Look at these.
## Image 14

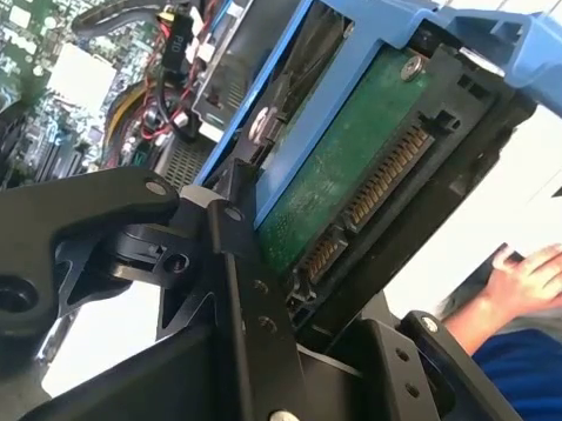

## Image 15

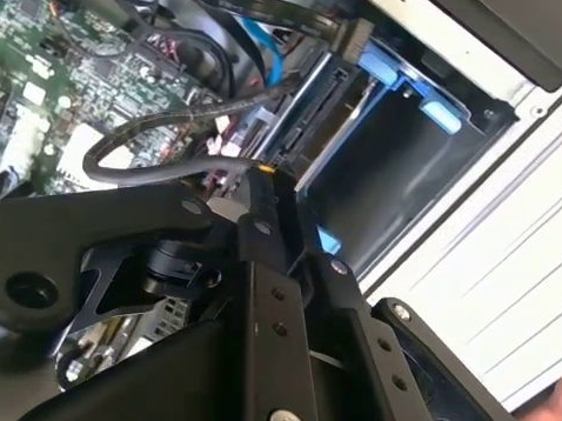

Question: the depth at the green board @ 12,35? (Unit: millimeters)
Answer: The camera depth at the green board @ 12,35 is 308 millimeters.

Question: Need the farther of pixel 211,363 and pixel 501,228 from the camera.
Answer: Checking pixel 211,363 against pixel 501,228, the farther from the camera turns out to be pixel 501,228.

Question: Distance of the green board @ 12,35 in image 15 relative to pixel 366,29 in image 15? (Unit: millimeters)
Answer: The vector from pixel 366,29 in image 15 to the green board @ 12,35 in image 15 has a length of 272 millimeters.

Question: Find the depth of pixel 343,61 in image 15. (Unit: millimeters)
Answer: The camera depth at pixel 343,61 in image 15 is 178 millimeters.

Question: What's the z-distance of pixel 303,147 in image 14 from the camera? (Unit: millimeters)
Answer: The z-distance from the camera to pixel 303,147 in image 14 is 122 millimeters.

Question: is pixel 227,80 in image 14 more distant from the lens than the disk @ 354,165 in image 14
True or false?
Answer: true

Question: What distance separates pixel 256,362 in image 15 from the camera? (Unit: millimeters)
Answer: Looking through the camera, pixel 256,362 in image 15 is about 73 millimeters away.

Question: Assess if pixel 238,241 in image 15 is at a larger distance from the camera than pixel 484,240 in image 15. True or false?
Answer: false

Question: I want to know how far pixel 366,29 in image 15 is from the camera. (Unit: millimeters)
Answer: The camera sees pixel 366,29 in image 15 at a depth of 147 millimeters.

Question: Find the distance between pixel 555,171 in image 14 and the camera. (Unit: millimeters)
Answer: Relative to the camera, pixel 555,171 in image 14 sits at a depth of 470 millimeters.

